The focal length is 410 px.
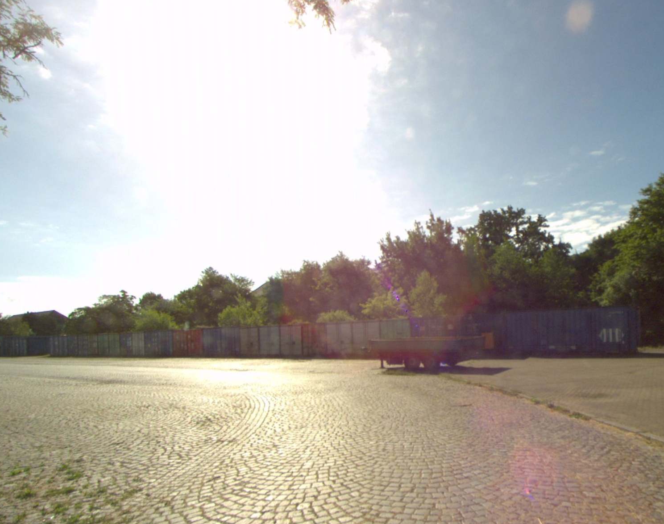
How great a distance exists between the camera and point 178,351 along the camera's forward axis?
42.1 m

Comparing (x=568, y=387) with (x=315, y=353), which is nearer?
(x=568, y=387)

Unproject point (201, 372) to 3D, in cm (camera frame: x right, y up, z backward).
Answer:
(-668, -598, -2318)

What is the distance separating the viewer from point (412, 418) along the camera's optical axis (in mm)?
7154

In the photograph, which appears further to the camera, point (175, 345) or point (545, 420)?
point (175, 345)

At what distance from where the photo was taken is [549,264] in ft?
145

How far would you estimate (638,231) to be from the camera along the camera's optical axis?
29.9 m

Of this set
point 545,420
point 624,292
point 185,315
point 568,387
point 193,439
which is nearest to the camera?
point 545,420

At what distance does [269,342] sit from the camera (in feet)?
114

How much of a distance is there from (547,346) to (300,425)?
706 inches

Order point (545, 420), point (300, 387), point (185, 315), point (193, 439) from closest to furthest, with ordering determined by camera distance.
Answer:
point (545, 420)
point (193, 439)
point (300, 387)
point (185, 315)

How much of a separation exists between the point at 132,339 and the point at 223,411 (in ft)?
142

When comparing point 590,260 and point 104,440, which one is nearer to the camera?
point 104,440

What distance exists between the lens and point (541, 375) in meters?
12.9

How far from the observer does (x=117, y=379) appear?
2123cm

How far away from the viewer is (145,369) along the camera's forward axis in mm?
27576

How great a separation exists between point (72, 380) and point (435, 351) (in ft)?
57.0

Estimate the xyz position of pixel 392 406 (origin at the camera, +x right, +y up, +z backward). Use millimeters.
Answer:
(1361, -3247, -8823)

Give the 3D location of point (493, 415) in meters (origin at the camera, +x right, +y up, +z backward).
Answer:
(3.08, -2.90, -7.00)

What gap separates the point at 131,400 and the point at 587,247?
234 feet

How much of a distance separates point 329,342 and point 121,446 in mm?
23819

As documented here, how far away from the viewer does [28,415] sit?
407 inches

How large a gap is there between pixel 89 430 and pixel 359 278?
47.5 metres
